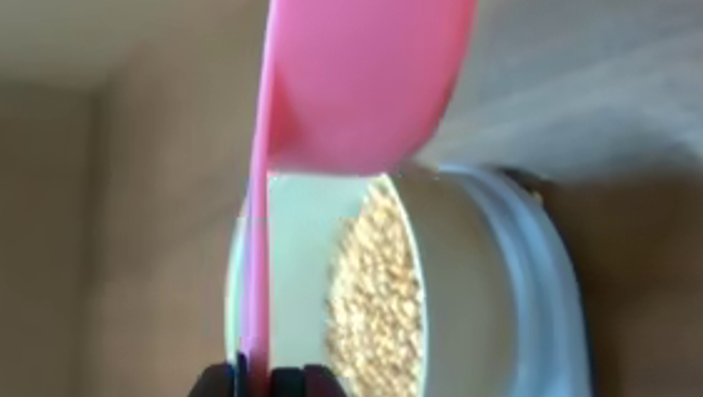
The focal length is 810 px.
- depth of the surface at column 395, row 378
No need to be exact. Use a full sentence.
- In camera coordinates, the surface at column 395, row 378 has a depth of 39 centimetres.
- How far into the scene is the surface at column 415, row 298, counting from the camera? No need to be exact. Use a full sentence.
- Measured from the camera, the surface at column 415, row 298 is 37 centimetres away.
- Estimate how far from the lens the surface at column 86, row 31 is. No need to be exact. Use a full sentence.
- The surface at column 86, row 31 lies at roughly 88 centimetres from the camera.
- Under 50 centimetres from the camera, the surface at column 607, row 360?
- Yes.
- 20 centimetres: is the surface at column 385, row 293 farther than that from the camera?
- Yes.
